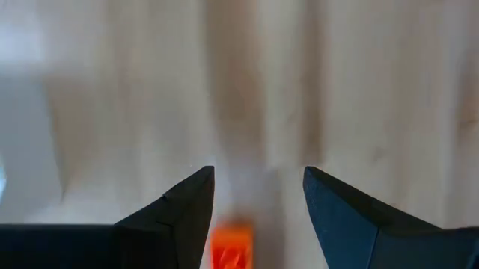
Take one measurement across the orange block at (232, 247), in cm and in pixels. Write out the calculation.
Real span ≈ 3.2 cm
Opposite edges: (211, 247), (252, 247)
Span in pixels = 252 − 211 = 41 px
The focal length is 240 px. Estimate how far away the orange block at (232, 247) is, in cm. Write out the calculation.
Distance = focal length × real span ÷ span in pixels = 240 × 3.2 ÷ 41 = 18.7 cm
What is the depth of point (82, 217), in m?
0.219
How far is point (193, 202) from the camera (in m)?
0.072
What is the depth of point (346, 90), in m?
0.176
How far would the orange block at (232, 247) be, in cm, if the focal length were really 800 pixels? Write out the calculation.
Distance = focal length × real span ÷ span in pixels = 800 × 3.2 ÷ 41 = 62.4 cm
